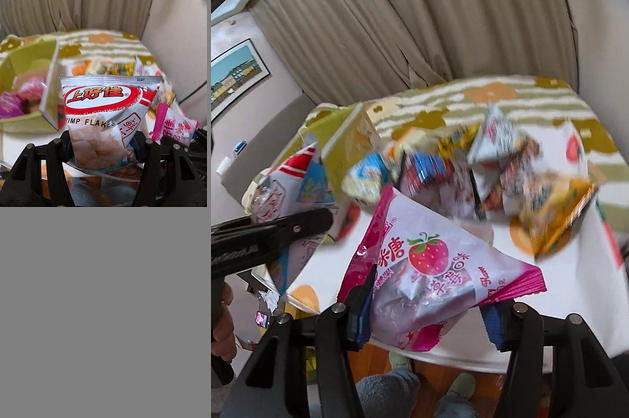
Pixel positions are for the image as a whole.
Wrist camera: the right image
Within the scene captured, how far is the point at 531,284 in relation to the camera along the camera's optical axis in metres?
0.071

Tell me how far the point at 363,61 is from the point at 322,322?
5.277 feet

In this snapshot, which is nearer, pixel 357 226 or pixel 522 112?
pixel 357 226

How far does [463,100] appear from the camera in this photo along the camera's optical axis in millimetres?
833

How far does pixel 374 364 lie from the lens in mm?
726

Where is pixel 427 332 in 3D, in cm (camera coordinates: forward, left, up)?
(8.9, -0.3, -6.4)

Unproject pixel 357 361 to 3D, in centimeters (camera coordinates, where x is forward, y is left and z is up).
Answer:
(75.6, 32.9, -77.6)

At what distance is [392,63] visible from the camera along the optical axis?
42.51 inches

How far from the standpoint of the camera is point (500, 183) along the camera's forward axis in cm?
20.3

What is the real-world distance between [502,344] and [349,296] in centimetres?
7.1

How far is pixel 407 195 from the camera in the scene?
0.228 m

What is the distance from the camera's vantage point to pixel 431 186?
0.238 m

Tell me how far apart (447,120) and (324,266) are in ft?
2.343

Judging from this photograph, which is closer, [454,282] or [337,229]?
[454,282]

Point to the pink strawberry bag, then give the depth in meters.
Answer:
(427,274), 0.084 meters

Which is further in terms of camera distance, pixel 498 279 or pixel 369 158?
pixel 369 158

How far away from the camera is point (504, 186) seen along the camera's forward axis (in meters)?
0.196

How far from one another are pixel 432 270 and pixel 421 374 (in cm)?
89.1
